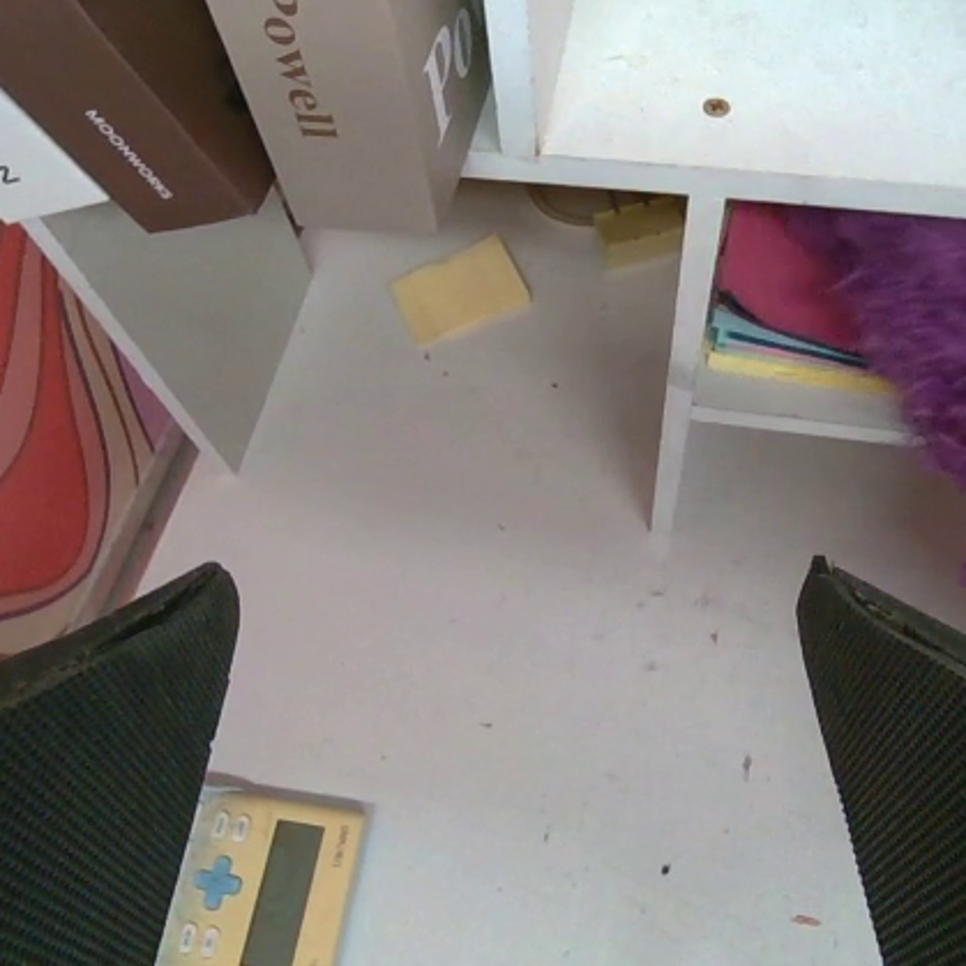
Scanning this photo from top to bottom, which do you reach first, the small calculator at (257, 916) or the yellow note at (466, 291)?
the yellow note
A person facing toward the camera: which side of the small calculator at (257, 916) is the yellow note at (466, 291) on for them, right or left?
left
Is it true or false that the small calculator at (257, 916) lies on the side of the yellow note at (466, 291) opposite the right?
true
